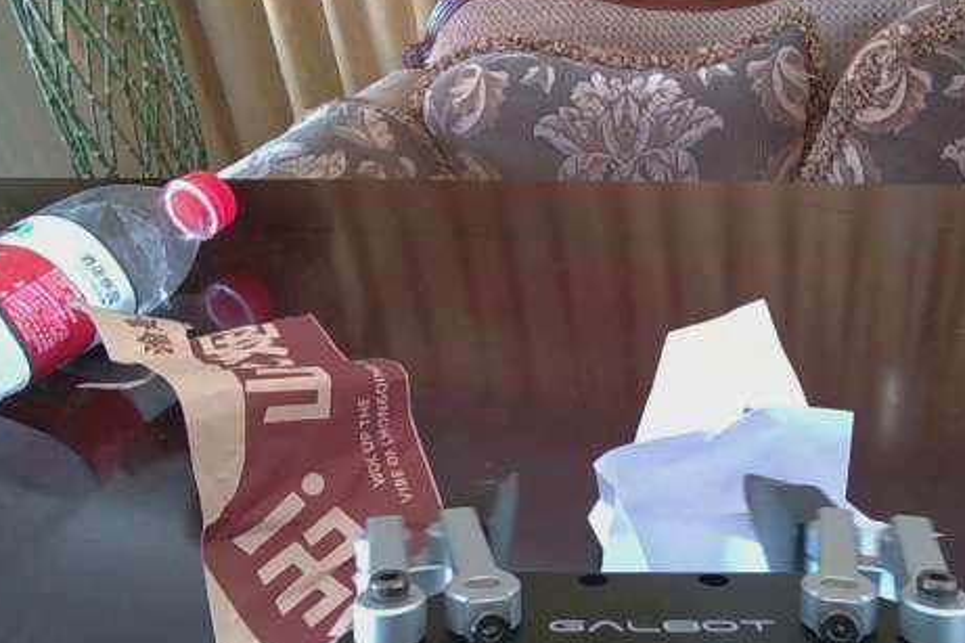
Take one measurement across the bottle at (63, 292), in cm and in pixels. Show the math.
Real size: about 5.7 cm
Edge pixels: (18, 224), (93, 337)
Size in the image = sqrt((93 - 18)^2 + (337 - 224)^2) = 136 px
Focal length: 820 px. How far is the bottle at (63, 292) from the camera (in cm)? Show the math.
Distance = focal length * real size / size in the image = 820 * 5.7 / 136 = 34.4 cm
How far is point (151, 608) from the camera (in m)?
0.235
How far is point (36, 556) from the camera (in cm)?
25.9
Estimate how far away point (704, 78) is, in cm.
136.5
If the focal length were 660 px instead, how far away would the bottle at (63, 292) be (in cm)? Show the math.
Distance = focal length * real size / size in the image = 660 * 5.7 / 136 = 27.7 cm
